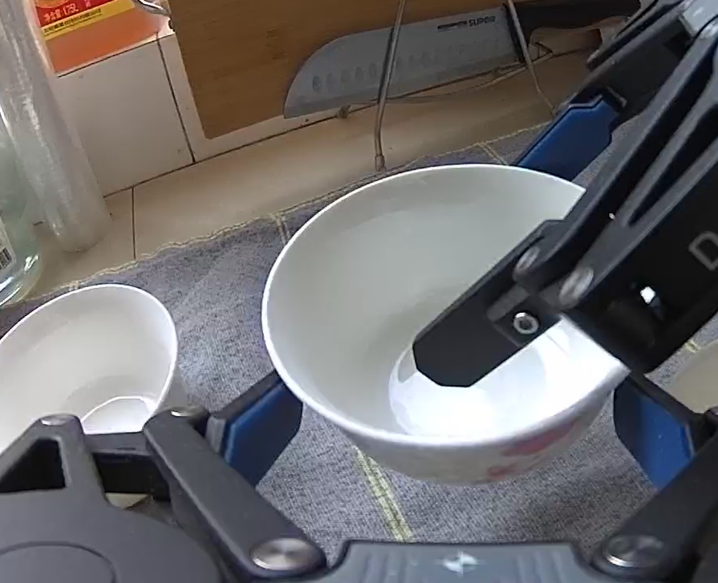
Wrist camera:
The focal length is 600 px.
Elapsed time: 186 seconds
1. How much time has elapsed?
186 seconds have elapsed.
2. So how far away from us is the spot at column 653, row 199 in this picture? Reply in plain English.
0.080 metres from the camera.
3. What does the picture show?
Black and blue robot grippers are at a white bowl on a grey cloth, with another white bowl or cup, a knife and a wooden board nearby.
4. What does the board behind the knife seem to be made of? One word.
Wood
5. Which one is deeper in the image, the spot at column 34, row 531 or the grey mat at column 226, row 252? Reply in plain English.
The grey mat at column 226, row 252, by depth.
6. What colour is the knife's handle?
Black
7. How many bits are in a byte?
Eight bits
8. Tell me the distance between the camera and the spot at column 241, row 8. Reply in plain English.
That's 0.351 metres.
